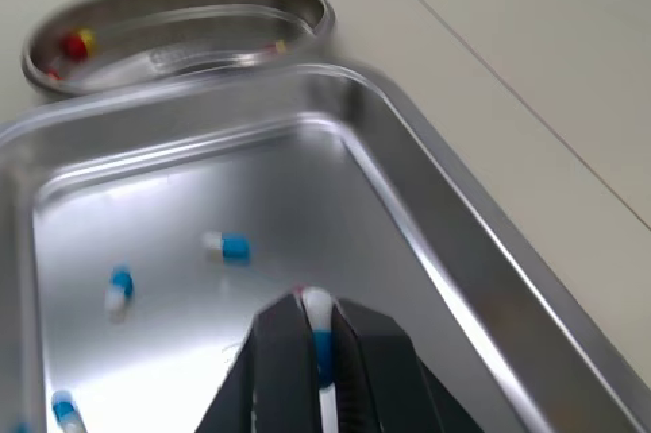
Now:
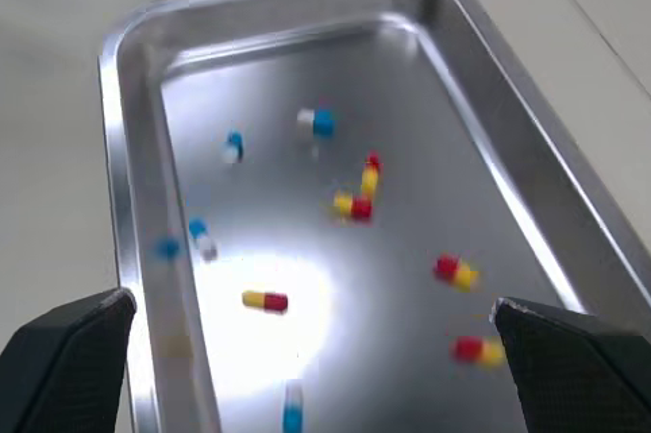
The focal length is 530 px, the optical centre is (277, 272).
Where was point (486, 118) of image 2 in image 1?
[433, 230]
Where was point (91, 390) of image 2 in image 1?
on the gripper
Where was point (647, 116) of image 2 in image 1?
[620, 214]
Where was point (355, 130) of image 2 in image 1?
[275, 254]
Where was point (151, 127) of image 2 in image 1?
[15, 267]
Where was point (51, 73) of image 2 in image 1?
out of view
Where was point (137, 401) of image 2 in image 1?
out of view
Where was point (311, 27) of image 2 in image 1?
[218, 134]
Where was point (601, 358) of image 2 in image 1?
on the gripper
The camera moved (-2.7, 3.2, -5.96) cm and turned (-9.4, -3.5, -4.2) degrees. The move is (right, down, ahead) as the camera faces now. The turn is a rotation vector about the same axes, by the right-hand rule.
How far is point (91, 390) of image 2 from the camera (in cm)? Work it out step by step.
In image 1: it moves with the camera, so can't triangulate
Depth ≈ 7.7 cm
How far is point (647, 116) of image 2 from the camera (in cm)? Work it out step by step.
In image 1: (620, 214)
Lens distortion: too large to triangulate
Depth ≈ 27.4 cm
